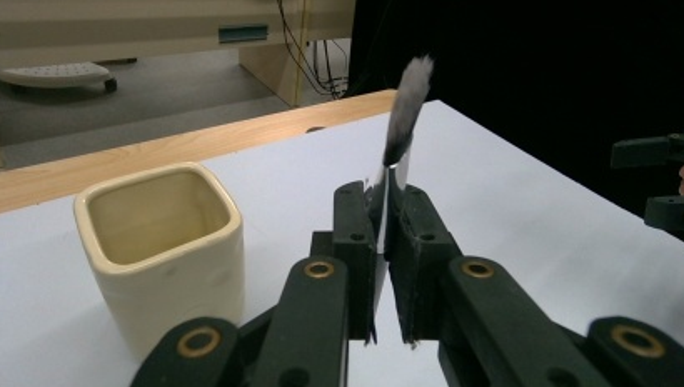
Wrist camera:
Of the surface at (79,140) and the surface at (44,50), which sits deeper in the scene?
surface at (79,140)

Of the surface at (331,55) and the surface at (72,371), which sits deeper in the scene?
surface at (331,55)

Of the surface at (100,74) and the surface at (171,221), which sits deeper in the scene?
surface at (100,74)

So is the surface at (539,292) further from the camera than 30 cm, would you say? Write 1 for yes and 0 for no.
1

